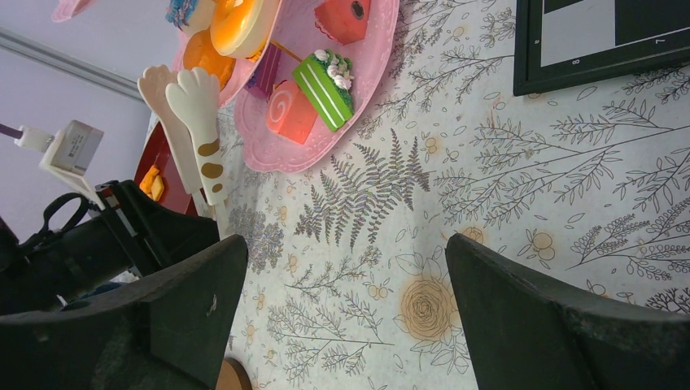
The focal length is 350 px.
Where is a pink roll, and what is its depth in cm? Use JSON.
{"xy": [291, 114], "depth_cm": 35.0}
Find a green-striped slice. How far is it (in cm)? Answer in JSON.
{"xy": [320, 88], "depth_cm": 32.6}
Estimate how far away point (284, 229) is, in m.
0.374
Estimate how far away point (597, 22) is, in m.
0.193
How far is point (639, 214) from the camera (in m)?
0.178
